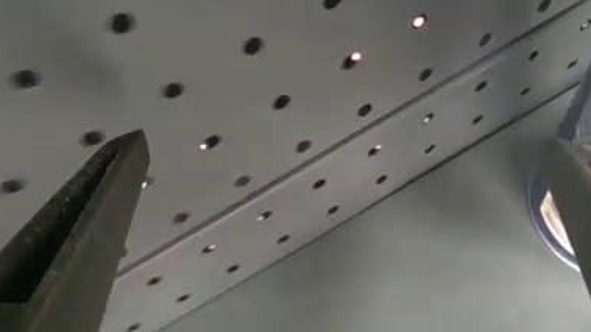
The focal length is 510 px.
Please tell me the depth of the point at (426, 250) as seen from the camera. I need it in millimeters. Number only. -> 211
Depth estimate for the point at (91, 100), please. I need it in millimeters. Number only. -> 124
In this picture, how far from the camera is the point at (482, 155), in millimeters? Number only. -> 223
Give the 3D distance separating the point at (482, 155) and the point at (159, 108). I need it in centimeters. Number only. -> 14.8
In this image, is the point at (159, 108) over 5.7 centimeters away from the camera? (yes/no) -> Yes
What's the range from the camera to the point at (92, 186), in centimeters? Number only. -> 10.3
